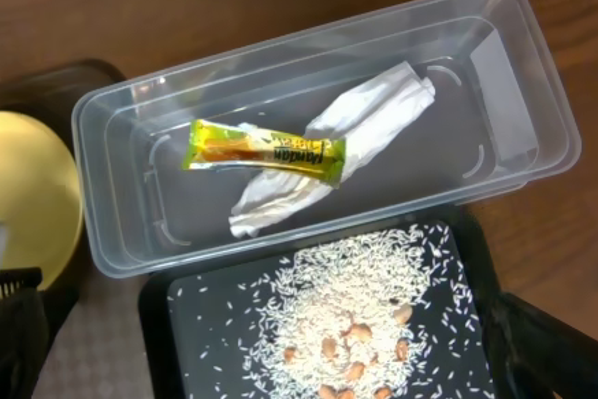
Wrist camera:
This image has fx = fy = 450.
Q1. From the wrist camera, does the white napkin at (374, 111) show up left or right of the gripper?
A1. right

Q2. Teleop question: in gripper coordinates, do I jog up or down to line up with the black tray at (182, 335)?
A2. down

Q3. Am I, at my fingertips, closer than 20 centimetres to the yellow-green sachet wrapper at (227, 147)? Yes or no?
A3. no

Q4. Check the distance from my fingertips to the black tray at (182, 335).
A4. 31.0 centimetres

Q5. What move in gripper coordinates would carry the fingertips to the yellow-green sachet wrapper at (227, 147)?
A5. 2.8 centimetres left, 6.8 centimetres down, 27.2 centimetres forward

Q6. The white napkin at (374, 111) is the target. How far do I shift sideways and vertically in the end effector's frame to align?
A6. 9.3 centimetres right, 3.9 centimetres down

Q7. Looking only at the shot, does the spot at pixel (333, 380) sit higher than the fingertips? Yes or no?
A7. no

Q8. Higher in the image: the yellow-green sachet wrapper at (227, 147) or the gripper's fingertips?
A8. the yellow-green sachet wrapper at (227, 147)

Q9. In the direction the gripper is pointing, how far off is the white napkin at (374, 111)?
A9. 27.8 centimetres

